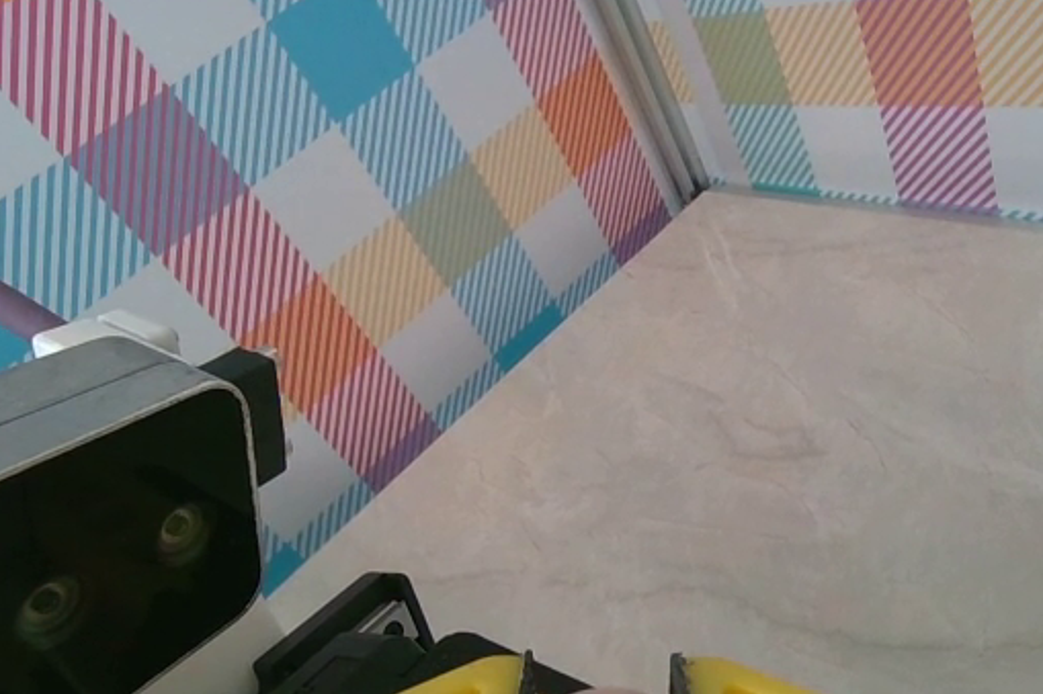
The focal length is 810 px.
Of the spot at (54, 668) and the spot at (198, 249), the spot at (54, 668) is higher.
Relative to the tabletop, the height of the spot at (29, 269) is 29.0 cm.
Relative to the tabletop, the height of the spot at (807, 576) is 0.0 cm.
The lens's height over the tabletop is 39.0 cm.
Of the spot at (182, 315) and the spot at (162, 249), the spot at (162, 249) is higher.
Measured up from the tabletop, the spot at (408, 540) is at 0.0 cm.
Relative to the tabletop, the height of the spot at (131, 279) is 24.5 cm.
